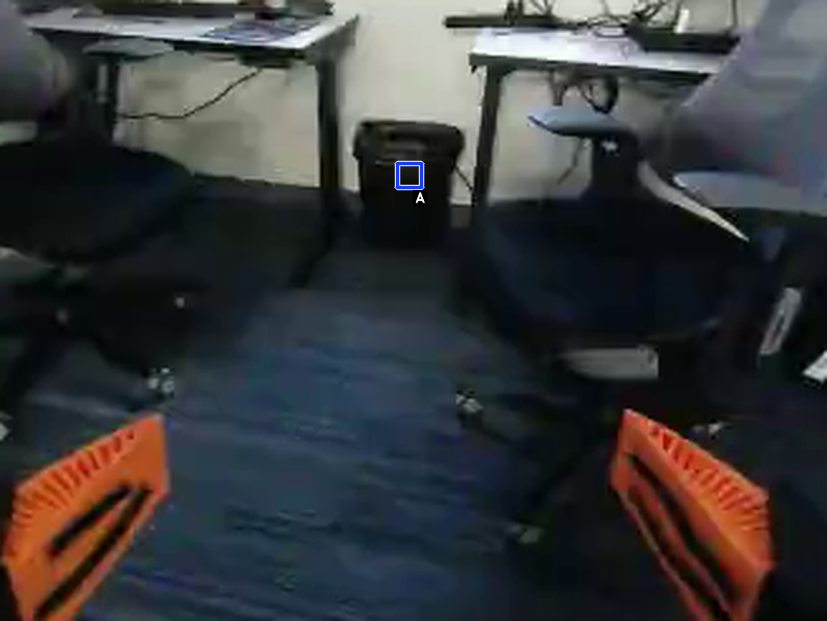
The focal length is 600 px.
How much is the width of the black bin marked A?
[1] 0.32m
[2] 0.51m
[1] 0.32m
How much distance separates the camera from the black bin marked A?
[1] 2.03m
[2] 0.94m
[1] 2.03m
